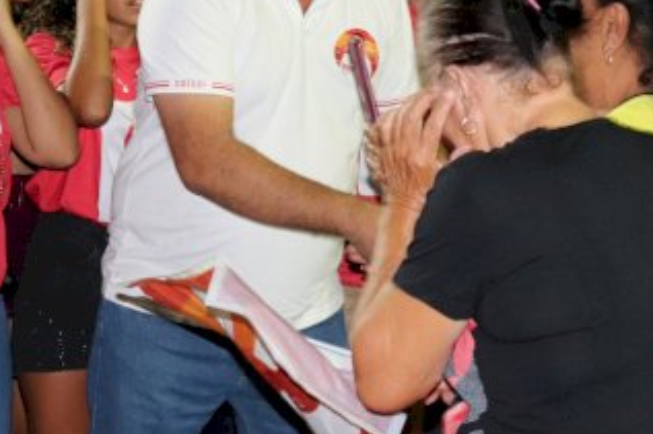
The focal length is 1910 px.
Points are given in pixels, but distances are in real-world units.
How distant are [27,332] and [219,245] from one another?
1145 millimetres

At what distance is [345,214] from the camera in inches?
183

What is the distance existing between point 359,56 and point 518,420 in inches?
74.0

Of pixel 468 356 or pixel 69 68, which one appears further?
pixel 69 68

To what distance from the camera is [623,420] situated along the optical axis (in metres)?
3.38

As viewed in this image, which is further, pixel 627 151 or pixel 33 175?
pixel 33 175

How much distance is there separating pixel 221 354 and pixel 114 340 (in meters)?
0.30

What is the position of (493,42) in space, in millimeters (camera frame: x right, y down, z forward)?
(307, -322, 3510)

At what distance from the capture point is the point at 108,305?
5.29m

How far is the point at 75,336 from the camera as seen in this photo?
5.95 metres

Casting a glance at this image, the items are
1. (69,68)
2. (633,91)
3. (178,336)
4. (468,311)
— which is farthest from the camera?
(69,68)

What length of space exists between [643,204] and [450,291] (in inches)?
15.1

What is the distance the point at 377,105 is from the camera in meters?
5.23

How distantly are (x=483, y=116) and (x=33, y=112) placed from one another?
2.30 metres

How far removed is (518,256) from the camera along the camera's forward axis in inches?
130

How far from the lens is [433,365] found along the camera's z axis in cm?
341

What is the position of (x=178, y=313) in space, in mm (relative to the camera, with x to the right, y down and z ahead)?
(-336, 219, 4333)

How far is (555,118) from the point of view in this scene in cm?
348

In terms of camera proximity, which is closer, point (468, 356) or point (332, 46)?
point (468, 356)

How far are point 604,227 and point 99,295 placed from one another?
9.47ft

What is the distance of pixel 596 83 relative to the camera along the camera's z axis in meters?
4.25

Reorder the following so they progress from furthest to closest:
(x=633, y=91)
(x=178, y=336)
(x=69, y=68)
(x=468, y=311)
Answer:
(x=69, y=68)
(x=178, y=336)
(x=633, y=91)
(x=468, y=311)

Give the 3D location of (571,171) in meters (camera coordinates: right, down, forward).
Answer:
(0.43, -0.08, 3.34)
